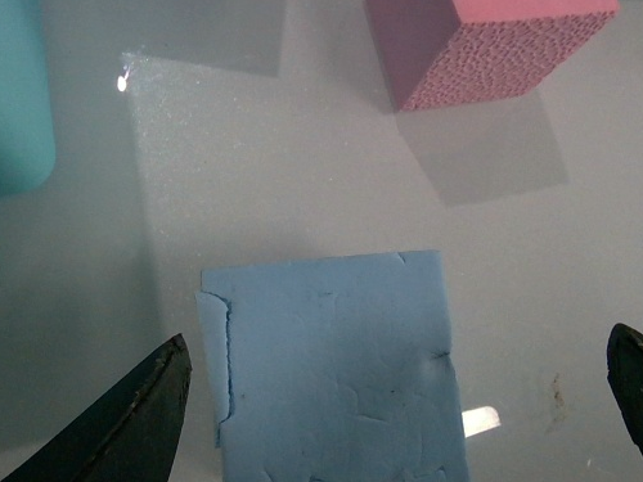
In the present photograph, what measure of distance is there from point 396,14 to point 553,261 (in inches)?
4.54

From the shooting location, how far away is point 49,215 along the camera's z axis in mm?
175

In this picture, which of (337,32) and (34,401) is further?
(337,32)

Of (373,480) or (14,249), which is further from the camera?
(14,249)

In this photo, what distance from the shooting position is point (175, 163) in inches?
7.33

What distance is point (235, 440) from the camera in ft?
0.355

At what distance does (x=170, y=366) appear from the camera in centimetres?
9.2

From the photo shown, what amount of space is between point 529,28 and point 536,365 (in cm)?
12.2

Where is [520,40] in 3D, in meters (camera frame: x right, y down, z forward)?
(0.064, -0.064, 0.160)

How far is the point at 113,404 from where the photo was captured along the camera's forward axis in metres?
0.081

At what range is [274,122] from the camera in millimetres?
196

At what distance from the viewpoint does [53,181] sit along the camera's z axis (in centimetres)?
17.7

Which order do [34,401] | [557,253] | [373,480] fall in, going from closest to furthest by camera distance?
[373,480], [34,401], [557,253]

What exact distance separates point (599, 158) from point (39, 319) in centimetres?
22.8

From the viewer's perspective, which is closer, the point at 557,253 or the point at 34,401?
the point at 34,401

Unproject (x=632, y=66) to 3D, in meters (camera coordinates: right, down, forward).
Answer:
(0.148, -0.083, 0.236)

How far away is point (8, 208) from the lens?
0.173 metres

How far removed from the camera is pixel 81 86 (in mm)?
186

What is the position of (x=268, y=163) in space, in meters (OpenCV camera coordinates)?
(-0.020, -0.029, 0.192)

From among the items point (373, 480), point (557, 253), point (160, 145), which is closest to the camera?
point (373, 480)

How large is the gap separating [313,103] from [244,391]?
0.125 metres

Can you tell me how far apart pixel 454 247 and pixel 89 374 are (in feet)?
0.446

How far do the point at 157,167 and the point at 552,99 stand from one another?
170 mm
